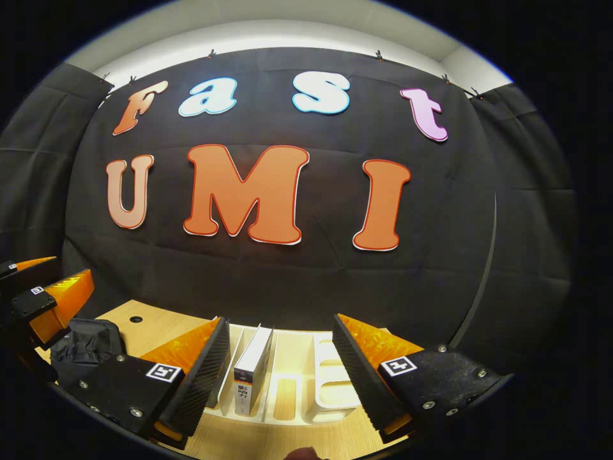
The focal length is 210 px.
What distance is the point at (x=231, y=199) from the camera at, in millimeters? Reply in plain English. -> The distance from the camera to the point at (x=231, y=199) is 540 millimeters.
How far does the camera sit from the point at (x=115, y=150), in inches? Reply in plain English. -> Measured from the camera, the point at (x=115, y=150) is 19.2 inches away.
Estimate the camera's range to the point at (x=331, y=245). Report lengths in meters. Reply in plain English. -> Along the camera's viewing axis, the point at (x=331, y=245) is 0.586 meters out.
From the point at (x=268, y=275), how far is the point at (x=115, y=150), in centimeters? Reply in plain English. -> The estimated distance from the point at (x=115, y=150) to the point at (x=268, y=275) is 84.3 centimeters.
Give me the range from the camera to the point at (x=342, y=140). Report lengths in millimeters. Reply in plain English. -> The range from the camera to the point at (x=342, y=140) is 534 millimeters.
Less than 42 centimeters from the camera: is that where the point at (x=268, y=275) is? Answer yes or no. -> no
